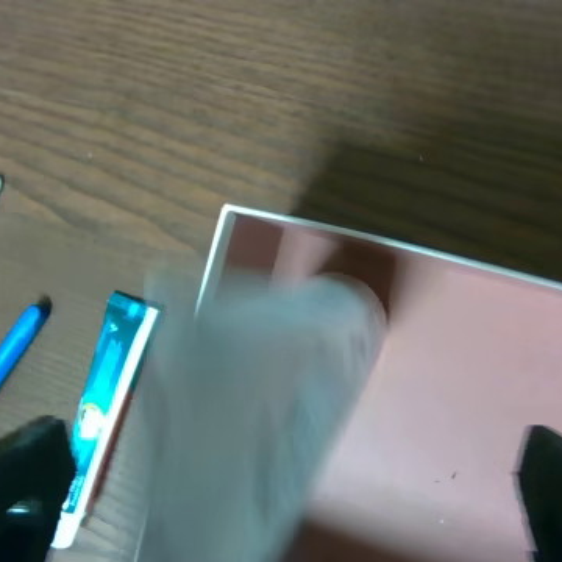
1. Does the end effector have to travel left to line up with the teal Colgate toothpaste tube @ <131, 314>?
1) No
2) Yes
2
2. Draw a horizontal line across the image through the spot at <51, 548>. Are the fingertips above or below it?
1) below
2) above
2
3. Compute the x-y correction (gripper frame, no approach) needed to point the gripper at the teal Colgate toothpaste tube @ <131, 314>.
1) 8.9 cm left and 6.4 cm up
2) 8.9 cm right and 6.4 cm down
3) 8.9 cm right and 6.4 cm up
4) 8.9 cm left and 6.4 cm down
4
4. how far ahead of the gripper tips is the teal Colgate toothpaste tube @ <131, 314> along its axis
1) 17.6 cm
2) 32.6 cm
1
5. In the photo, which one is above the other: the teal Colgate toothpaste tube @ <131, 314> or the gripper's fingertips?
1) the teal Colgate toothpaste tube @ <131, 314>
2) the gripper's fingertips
1
